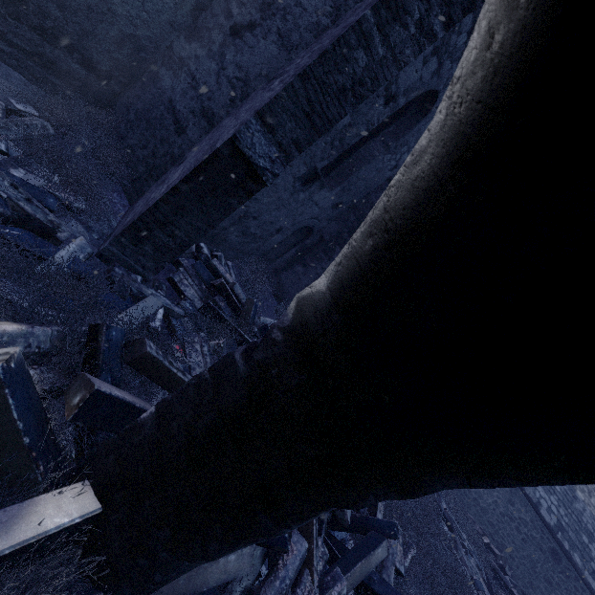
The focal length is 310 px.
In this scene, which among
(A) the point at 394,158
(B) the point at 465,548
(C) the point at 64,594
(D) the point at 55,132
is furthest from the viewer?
(B) the point at 465,548

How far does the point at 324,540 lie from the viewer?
151 inches

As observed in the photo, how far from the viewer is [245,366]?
158 cm

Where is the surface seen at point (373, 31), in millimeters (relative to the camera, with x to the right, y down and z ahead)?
(747, -2606, 2967)

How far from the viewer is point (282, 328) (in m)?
1.54

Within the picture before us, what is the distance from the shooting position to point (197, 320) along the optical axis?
404cm

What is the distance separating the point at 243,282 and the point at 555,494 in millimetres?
16531

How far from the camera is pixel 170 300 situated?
4.00 metres

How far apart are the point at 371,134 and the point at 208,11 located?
3.52 metres

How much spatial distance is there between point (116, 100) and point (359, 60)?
440 centimetres

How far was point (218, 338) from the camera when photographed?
424 centimetres

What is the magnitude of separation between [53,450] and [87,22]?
5.48 m

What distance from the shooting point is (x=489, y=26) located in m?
0.54

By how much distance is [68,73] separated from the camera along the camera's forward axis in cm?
457

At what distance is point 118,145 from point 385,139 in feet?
16.9

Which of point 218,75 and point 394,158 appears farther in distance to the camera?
point 394,158

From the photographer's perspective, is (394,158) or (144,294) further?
(394,158)

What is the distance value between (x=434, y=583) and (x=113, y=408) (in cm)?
664

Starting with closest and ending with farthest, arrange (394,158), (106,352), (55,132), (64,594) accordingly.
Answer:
(64,594) → (106,352) → (55,132) → (394,158)

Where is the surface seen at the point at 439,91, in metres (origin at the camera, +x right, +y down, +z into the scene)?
(2.67, -3.87, 5.70)

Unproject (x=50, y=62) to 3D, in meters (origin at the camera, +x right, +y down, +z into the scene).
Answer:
(-3.54, -3.36, 4.37)

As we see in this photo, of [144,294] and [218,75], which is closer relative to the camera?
[144,294]

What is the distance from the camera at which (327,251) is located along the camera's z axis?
8142 mm
